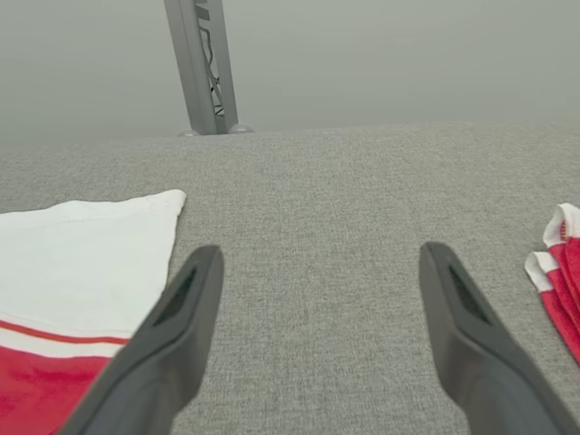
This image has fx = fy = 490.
I'd like the distance from the camera to the spot at (284,98). Roughly 679 mm.
What distance separates the spot at (521,36) from the camera? 626 mm.
In the actual world, the spot at (181,198) is how far from the spot at (61,193)? Somewhere around 82 mm.
